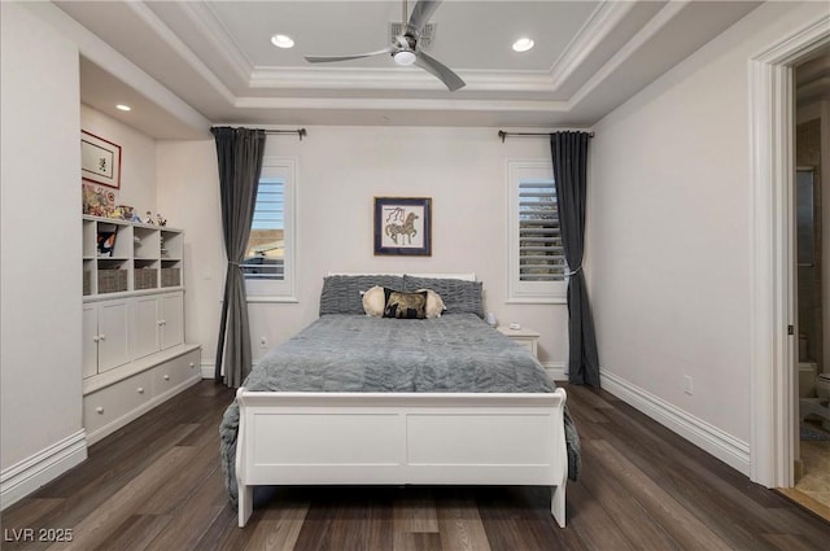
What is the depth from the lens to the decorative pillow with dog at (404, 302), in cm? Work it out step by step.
Opposite edges: (384, 303), (426, 303)
Actual size across the line of sight: about 37.7 cm
Size in the image = 426 - 384 = 42 px
Focal length: about 370 px
Distance = focal length * actual size / size in the image = 370 * 37.7 / 42 = 332.1 cm
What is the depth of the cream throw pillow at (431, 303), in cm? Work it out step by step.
Opposite edges: (427, 289), (437, 317)
Actual size across the line of sight: about 28.5 cm
Size in the image = sqrt((437 - 427)^2 + (317 - 289)^2) = 30 px
Distance = focal length * actual size / size in the image = 370 * 28.5 / 30 = 351.5 cm
